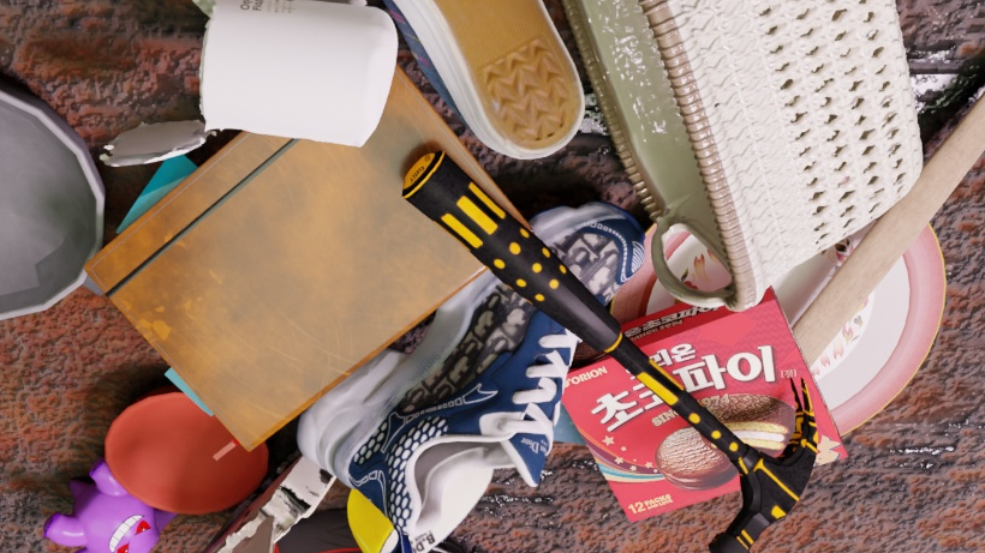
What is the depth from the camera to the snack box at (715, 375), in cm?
74.8
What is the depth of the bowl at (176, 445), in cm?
83.6
